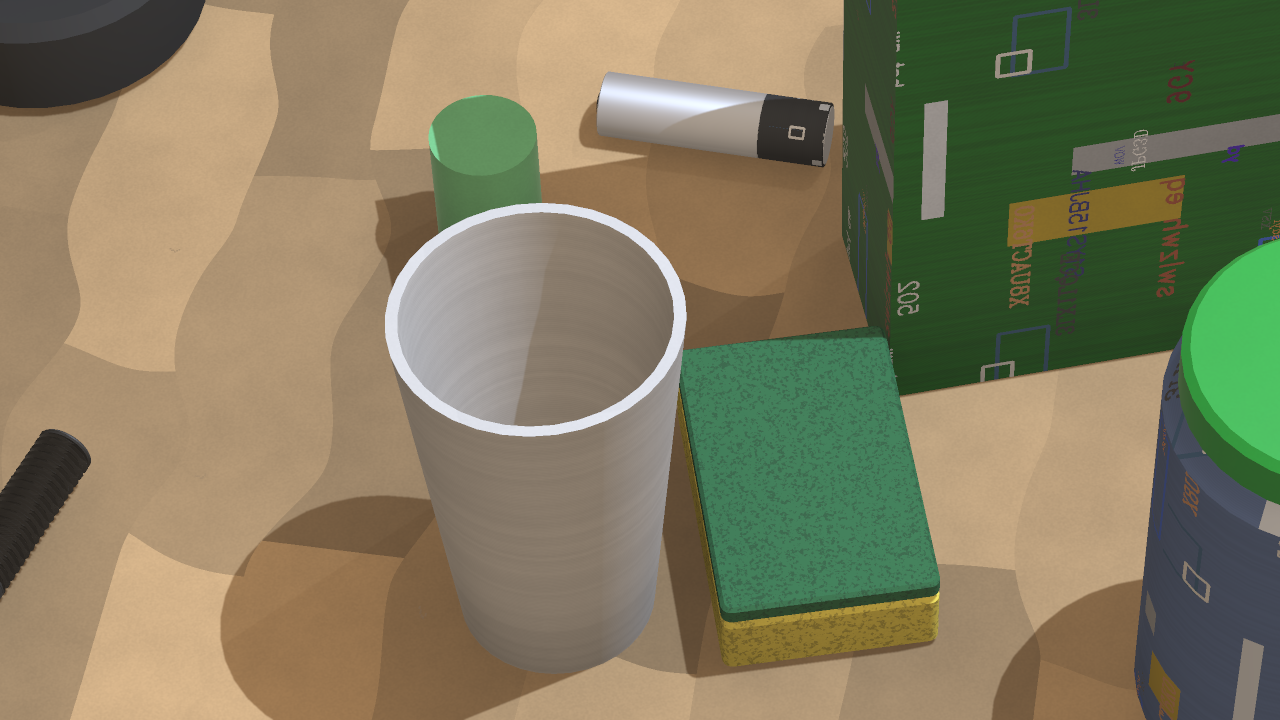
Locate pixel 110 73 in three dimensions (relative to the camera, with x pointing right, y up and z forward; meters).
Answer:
(-0.151, 0.082, 1.213)

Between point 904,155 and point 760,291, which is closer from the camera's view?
point 904,155

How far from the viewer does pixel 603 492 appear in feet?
3.362

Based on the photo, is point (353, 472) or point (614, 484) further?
point (353, 472)

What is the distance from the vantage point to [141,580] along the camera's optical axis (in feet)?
3.658

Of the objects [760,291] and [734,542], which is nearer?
[734,542]

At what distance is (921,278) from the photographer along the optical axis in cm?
110.7

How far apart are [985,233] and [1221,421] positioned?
5.82 inches

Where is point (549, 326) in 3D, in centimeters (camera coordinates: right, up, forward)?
(-2.3, 0.8, 106.9)

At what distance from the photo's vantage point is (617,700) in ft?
3.564

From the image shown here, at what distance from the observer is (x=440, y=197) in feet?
3.808

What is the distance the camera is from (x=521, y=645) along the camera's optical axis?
1082mm

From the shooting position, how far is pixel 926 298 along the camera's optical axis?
3.656 feet

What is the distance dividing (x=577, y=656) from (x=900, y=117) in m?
0.161

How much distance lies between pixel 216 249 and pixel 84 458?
9.0 centimetres

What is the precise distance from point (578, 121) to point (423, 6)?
0.065 m

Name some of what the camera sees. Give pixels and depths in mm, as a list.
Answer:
- battery (715,119): 1189 mm
- cup (543,358): 1077 mm

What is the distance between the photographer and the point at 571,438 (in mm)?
1000
